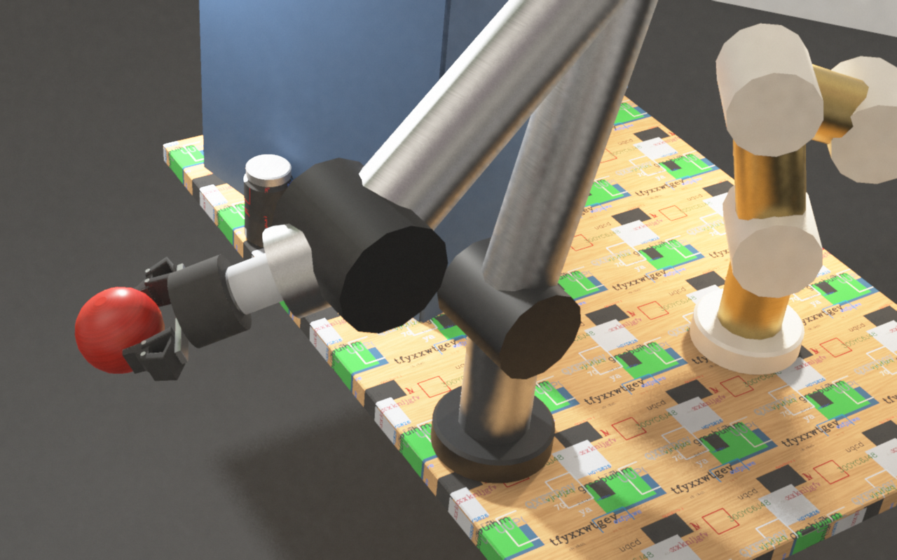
When the spot at 92,160 and the spot at 265,216 are compared by camera distance, the farther is the spot at 92,160.
The distance between the camera and the jar @ 263,193 comes out to 1.9 m.
From the lens, the spot at 439,198 is about 1.2 m away.
From the viewpoint of this photo, the spot at 464,550 is 2.4 m away.
distance from the jar @ 263,193 to the spot at 92,160 is roughly 1.5 m
The spot at 591,213 has a depth from the camera of 2.0 m.
The range from the camera to the spot at 211,163 is 2.0 m.
